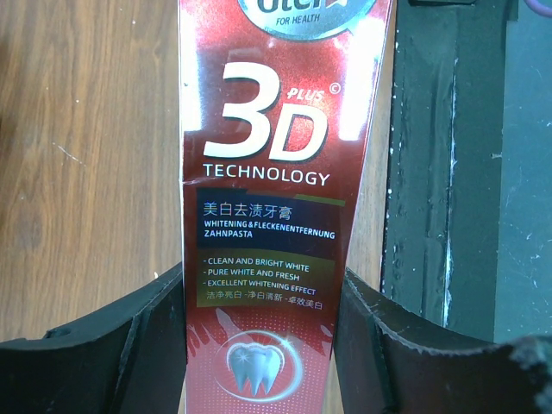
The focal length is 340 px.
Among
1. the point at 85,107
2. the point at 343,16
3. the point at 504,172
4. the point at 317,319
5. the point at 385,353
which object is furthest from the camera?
the point at 85,107

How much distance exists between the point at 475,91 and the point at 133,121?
35.8cm

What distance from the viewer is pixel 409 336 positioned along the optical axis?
6.7cm

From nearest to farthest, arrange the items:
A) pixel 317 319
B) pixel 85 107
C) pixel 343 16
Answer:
pixel 343 16, pixel 317 319, pixel 85 107

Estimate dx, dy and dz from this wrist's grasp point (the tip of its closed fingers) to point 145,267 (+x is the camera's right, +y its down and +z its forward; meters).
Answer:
(-0.132, 0.035, 0.195)

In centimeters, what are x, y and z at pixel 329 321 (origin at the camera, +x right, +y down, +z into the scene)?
(1.7, 4.0, 12.0)

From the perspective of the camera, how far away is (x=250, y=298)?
0.390 feet

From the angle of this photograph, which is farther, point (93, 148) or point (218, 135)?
point (93, 148)

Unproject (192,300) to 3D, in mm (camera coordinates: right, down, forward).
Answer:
(-32, 32, 119)

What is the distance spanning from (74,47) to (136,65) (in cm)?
7.4

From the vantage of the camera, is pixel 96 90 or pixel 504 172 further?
pixel 96 90

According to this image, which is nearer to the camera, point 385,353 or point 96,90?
point 385,353

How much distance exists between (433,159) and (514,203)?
3.57 inches

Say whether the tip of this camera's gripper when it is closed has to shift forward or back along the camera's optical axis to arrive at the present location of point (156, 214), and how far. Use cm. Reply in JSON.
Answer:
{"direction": "forward", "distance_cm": 19.9}

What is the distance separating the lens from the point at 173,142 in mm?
353

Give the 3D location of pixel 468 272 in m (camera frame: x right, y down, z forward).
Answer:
(0.184, 0.061, 0.327)

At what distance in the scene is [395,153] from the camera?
1.127 feet

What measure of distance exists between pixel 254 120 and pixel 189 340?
3.24 inches

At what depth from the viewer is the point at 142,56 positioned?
0.36 metres

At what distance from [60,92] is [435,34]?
1.329 ft

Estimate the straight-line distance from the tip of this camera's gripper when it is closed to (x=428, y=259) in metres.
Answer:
0.24

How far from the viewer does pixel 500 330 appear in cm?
32.1

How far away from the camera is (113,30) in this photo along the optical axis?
0.36 metres

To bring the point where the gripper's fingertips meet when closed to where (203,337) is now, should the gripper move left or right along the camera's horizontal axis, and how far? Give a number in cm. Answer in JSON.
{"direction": "left", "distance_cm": 2.1}

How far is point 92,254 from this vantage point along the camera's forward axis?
0.35 m

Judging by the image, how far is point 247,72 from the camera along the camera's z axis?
0.314ft
